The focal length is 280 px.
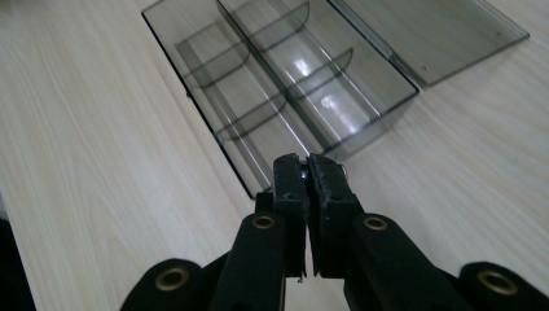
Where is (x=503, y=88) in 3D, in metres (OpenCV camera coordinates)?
(0.174, -0.051, 0.212)

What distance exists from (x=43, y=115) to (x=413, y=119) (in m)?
0.328

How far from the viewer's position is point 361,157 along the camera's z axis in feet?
0.690

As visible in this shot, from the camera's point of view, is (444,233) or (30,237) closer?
(444,233)

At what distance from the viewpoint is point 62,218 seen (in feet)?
0.747

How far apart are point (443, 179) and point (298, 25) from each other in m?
0.175

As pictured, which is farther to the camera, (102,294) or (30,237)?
(30,237)

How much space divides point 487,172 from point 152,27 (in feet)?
0.884

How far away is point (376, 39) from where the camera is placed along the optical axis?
240 millimetres

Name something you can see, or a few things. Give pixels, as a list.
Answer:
- clear box (285, 97)

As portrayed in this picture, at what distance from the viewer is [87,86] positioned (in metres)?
0.267

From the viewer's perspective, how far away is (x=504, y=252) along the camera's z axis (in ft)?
0.589

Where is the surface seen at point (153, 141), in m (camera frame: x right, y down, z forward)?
(-0.102, -0.011, 0.238)

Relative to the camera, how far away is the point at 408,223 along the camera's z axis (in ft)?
0.630

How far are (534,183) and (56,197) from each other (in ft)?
1.188

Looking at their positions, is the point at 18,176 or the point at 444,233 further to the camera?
the point at 18,176

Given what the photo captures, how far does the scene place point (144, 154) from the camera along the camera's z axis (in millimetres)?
235

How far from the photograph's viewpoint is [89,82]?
26.8 cm
